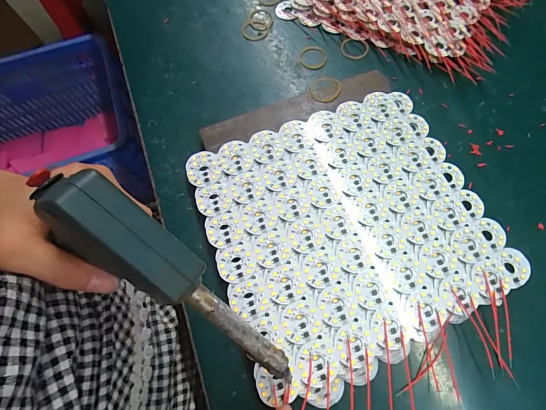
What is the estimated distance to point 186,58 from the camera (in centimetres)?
38.6

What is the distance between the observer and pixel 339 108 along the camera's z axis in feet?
1.074

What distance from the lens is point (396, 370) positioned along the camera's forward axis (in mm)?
250

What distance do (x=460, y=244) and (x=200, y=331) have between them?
226mm

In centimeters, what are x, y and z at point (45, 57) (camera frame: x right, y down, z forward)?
(-62.8, -41.2, 99.5)

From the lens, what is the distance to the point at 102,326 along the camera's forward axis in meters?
0.303

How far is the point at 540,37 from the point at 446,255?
0.976 ft

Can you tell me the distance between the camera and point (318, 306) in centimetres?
25.8

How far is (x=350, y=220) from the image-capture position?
282 millimetres

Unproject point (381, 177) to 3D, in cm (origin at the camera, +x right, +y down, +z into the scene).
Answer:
(10.0, -2.5, 29.4)

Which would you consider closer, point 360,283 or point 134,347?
point 360,283

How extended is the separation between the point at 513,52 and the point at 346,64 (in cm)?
18.8

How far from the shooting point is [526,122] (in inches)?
12.57

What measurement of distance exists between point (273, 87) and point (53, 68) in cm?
95.0

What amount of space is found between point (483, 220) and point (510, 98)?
0.527ft

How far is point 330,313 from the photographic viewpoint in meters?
0.255

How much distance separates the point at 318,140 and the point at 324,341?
178mm

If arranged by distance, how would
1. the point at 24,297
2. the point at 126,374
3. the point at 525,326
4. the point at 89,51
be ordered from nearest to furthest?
1. the point at 24,297
2. the point at 525,326
3. the point at 126,374
4. the point at 89,51

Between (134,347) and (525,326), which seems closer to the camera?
(525,326)

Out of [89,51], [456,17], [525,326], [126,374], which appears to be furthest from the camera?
[89,51]

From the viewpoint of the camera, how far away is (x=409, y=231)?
0.897 ft

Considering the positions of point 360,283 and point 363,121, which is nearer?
point 360,283

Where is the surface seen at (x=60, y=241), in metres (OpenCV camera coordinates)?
(-0.126, 0.022, 0.214)
